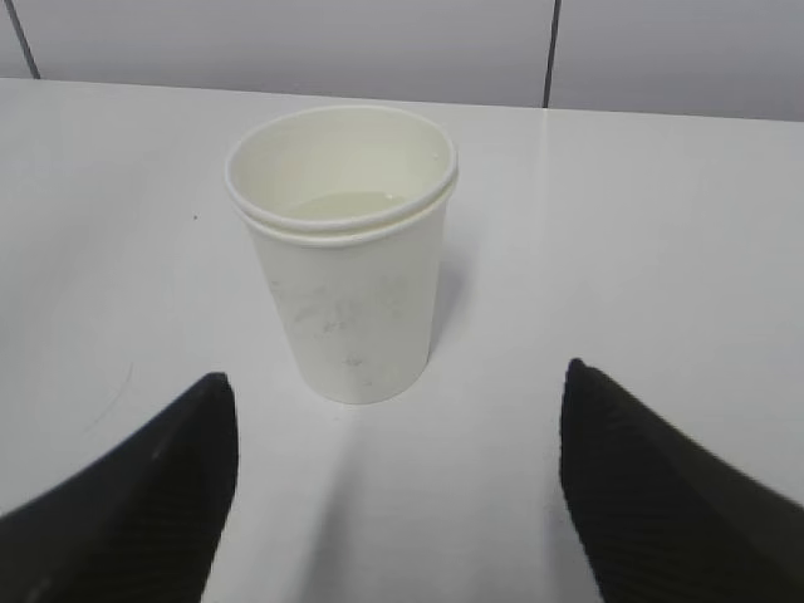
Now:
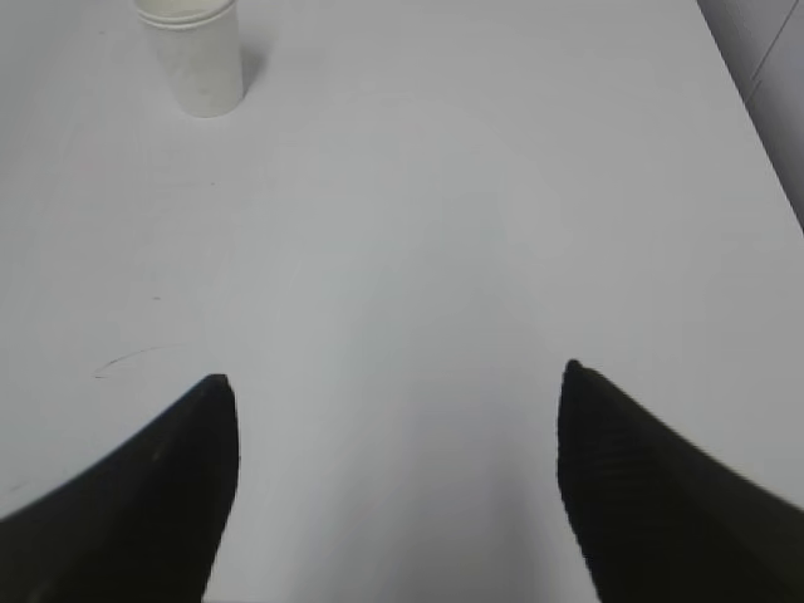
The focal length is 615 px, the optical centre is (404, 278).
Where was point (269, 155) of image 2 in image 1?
[499, 540]
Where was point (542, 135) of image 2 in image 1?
out of view
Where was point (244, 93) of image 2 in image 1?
[427, 360]
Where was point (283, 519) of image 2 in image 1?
out of view
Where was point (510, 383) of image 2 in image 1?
out of view
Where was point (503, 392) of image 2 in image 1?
out of view
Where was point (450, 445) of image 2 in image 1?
out of view
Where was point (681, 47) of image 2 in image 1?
out of view
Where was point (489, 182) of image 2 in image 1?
out of view
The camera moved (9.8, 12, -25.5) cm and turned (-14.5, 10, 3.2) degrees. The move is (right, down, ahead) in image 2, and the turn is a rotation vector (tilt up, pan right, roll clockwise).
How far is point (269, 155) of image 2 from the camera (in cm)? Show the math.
Same point in image 1: (499, 540)
Lens distortion: small
Corrected for the turn = (499, 540) rotated by (14.5, -10, -3.2) degrees = (397, 366)
Parallax in y = 366 - 155 = 211 px
Pixels from centre = 366 - 278 = 88 px
Depth = (focal length * move down - pixels from centre * move ahead) / parallax = (615 * 12 - 88 * (-25.5)) / 211 = (7380 - (-2244)) / 211 = 9624 / 211 = 45.6 cm
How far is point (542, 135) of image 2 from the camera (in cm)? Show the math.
Same point in image 1: out of view, so can't triangulate
Estimated depth ≈ 48.2 cm
